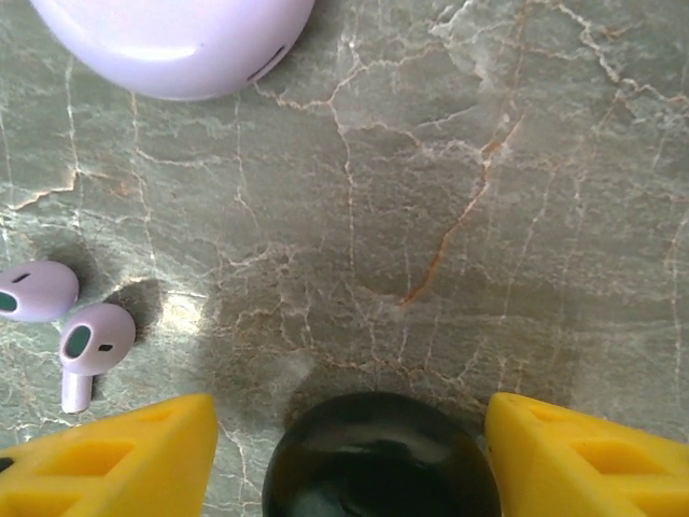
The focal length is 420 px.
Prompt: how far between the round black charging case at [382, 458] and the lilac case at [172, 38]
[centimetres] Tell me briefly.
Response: ~8.0 cm

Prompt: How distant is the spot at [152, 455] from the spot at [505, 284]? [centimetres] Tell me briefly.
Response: approx 7.1 cm

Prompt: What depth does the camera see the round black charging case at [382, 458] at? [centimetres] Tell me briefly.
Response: About 7.9 cm from the camera.

